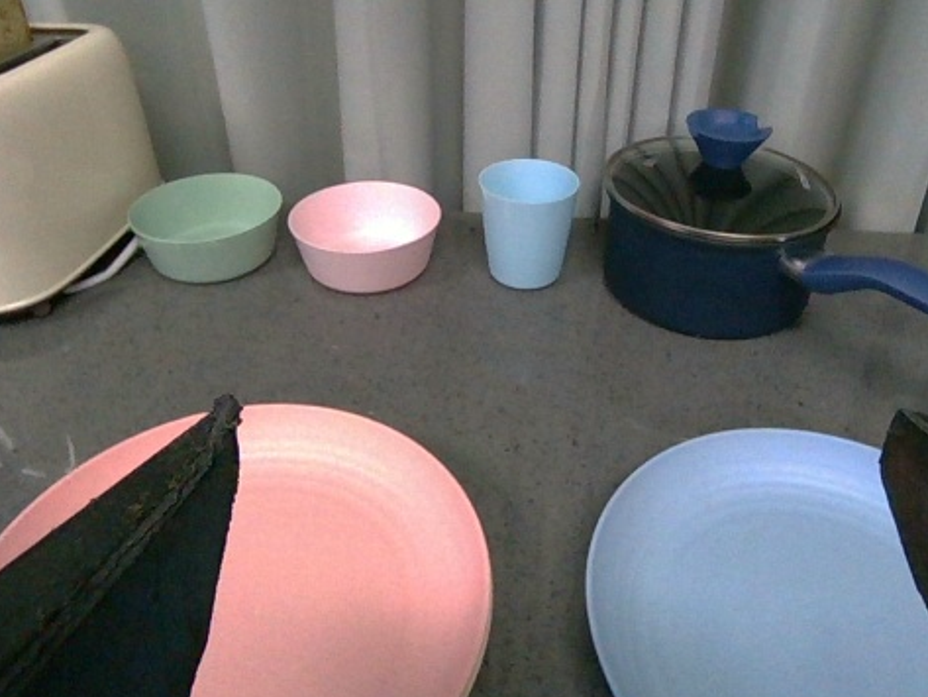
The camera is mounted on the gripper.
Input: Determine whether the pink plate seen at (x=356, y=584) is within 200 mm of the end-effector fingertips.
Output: No
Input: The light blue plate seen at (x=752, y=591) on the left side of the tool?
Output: No
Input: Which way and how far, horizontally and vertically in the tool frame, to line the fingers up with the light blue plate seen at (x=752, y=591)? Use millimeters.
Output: right by 117, down by 254
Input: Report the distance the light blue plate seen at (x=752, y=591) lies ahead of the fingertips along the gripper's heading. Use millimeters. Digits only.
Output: 166
